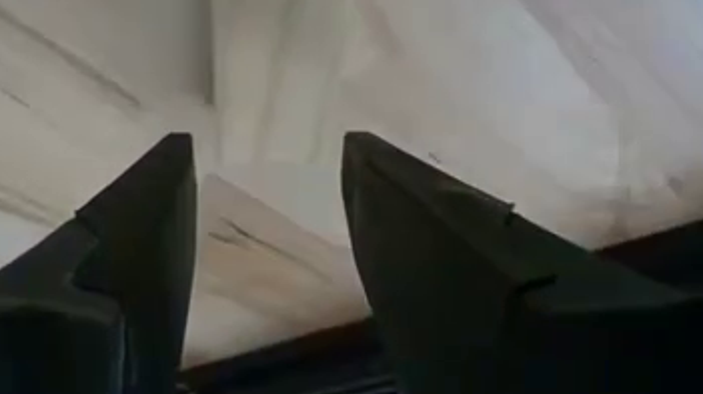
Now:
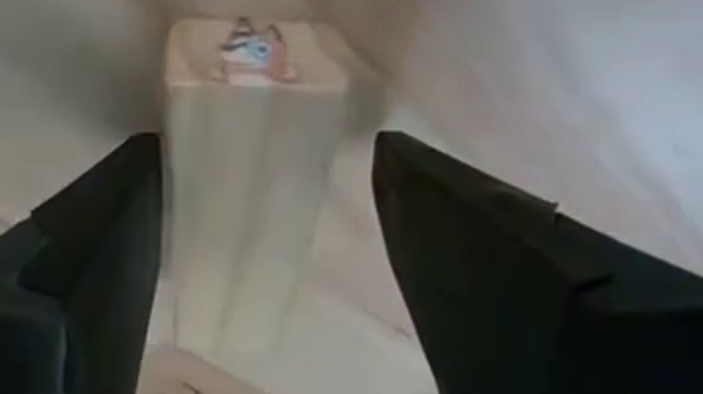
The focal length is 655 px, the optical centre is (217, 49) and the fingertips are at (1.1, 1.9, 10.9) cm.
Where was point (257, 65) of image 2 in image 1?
out of view
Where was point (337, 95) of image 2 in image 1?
out of view
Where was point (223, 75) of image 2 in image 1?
out of view
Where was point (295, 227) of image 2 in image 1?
[331, 14]
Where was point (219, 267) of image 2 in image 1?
[258, 61]
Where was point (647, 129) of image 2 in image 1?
out of view
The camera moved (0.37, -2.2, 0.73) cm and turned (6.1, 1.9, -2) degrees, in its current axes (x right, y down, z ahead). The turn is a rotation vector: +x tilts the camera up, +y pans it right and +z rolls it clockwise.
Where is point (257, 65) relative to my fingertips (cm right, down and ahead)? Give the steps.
In image 1: out of view, so can't triangulate
Depth by eye ≈ 9.4 cm
Right of the camera = (x - centre x) * depth / focal length = (257 - 217) * 9.4 / 655 = 0.6 cm
Down from the camera = (y - centre y) * depth / focal length = (65 - 49) * 9.4 / 655 = 0.2 cm
From the fingertips = (right, down, depth) - fingertips = (0.6, 0.2, 9.4) - (1.1, 1.9, 10.9) = (-0.5, -1.7, -1.5) cm
Between the fingers? no
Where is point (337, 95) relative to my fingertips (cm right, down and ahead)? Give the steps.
In image 1: out of view, so can't triangulate
Depth by eye ≈ 9.4 cm
Right of the camera = (x - centre x) * depth / focal length = (337 - 217) * 9.4 / 655 = 1.7 cm
Down from the camera = (y - centre y) * depth / focal length = (95 - 49) * 9.4 / 655 = 0.7 cm
From the fingertips = (right, down, depth) - fingertips = (1.7, 0.7, 9.4) - (1.1, 1.9, 10.9) = (0.6, -1.2, -1.5) cm
Between the fingers? maybe
